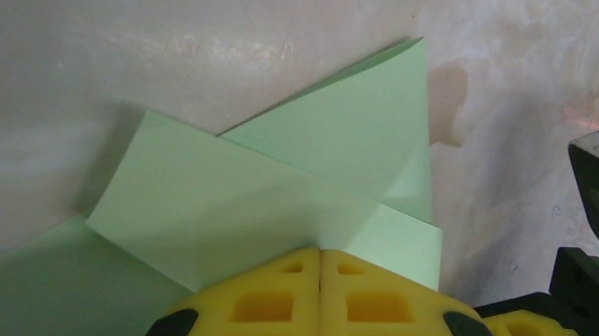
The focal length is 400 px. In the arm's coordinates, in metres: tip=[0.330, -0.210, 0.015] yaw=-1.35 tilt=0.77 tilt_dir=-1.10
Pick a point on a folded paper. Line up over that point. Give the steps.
Folded paper: pixel (303, 172)
Spot straight below the gripper: (314, 265)
Error right in the image ≈ -0.004 m
Error up in the image ≈ 0.025 m
Image right, in the arm's axes = (cos(yaw), sin(yaw)) = (cos(-1.35), sin(-1.35)) = (0.219, -0.976)
Image up, in the arm's axes = (-sin(yaw), cos(yaw)) = (0.976, 0.219)
Move = error right × image right + error up × image up = -0.004 × (0.219, -0.976) + 0.025 × (0.976, 0.219) = (0.024, 0.009) m
Target = tip + move = (0.330, -0.210) + (0.024, 0.009) = (0.354, -0.201) m
Distance to move = √(0.024² + 0.009²) = 0.026 m
Lined up before moving (within 0.02 m)? 0.026 ≥ 0.02, so no
